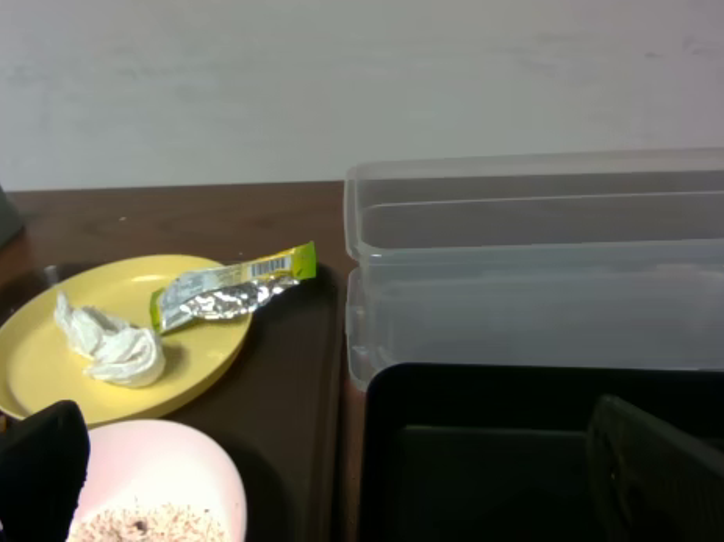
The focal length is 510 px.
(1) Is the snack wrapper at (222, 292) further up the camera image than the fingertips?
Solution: Yes
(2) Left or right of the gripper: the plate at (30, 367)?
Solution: Left
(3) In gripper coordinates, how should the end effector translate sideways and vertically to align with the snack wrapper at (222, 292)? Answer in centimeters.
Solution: Left 7.6 centimeters and down 10.3 centimeters
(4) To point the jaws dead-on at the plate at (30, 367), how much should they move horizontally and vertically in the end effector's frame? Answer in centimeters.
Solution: Left 20.6 centimeters and down 14.2 centimeters
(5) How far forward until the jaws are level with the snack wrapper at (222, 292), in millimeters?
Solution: 250 millimeters
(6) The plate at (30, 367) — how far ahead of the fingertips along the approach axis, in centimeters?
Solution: 21.2 centimeters
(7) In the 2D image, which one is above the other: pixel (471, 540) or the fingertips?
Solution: The fingertips
